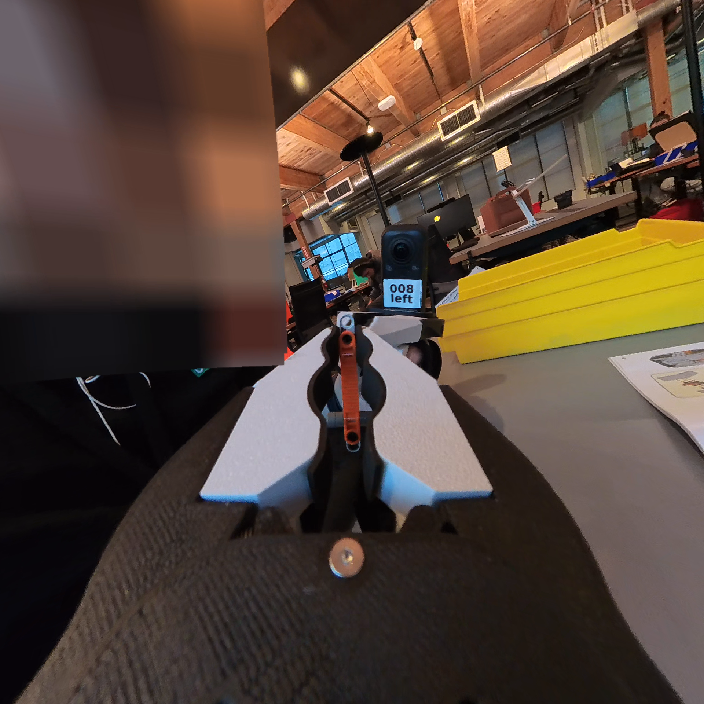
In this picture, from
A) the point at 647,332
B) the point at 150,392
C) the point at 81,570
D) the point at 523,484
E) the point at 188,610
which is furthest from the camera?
the point at 647,332

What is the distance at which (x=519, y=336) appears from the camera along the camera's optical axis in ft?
1.331

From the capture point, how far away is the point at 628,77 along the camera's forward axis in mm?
4827

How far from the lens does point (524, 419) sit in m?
0.290

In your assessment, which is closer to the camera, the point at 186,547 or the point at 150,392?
the point at 186,547

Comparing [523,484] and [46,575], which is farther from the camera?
[46,575]

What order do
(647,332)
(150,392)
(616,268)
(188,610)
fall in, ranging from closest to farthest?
(188,610), (150,392), (616,268), (647,332)

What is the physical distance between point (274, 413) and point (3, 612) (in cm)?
26.5

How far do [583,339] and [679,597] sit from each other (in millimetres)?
309

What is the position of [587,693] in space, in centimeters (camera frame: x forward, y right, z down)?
(3.7, 3.0, 4.3)

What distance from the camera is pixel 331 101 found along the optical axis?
4224mm

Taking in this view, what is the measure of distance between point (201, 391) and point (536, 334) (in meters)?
0.423

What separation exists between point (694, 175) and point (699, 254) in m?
4.170

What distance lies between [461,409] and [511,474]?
0.022 meters

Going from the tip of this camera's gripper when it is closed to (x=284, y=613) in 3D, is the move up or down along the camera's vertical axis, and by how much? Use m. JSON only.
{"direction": "down", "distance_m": 0.052}

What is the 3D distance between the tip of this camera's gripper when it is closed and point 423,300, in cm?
17.0

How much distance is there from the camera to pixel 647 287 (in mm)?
324

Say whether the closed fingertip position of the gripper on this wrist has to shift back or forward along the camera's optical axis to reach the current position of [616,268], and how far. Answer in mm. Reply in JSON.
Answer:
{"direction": "forward", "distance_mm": 172}

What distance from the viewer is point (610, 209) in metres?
1.363

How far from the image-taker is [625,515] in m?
0.176

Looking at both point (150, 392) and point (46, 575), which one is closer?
point (46, 575)

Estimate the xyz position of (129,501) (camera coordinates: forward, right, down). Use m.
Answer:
(0.257, -0.193, 0.130)

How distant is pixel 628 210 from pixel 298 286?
17.855ft

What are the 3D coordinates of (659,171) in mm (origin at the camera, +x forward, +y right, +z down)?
(3114, 3241, -1904)

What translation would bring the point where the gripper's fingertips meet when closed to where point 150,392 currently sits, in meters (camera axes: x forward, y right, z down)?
(0.127, -0.190, 0.051)

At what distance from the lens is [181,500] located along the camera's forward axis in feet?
0.206

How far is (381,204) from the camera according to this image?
277.0cm
